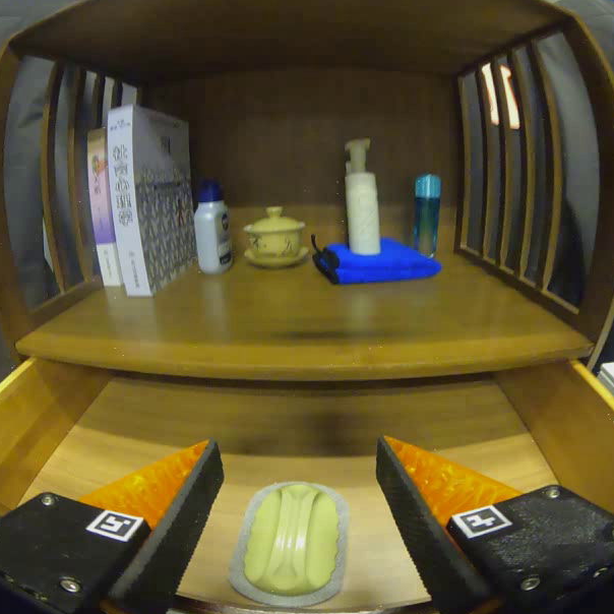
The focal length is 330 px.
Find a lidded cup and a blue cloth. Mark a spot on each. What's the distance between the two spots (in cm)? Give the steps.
Lidded cup: pixel (274, 235), depth ≈ 39.4 cm
Blue cloth: pixel (383, 261), depth ≈ 36.7 cm
Offset in the image plane ≈ 13.1 cm
Depth offset = 39.4 − 36.7 = 2.7 cm
Distance = √(offset in the image plane² + depth offset²) = √(13.1² + 2.7²) = 13.4 cm
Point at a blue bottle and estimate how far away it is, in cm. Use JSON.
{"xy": [427, 215], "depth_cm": 39.9}
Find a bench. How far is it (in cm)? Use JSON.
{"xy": [302, 331], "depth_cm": 25.6}
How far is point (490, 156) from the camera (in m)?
0.34
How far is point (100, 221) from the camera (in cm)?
34.6
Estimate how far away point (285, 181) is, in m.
0.48
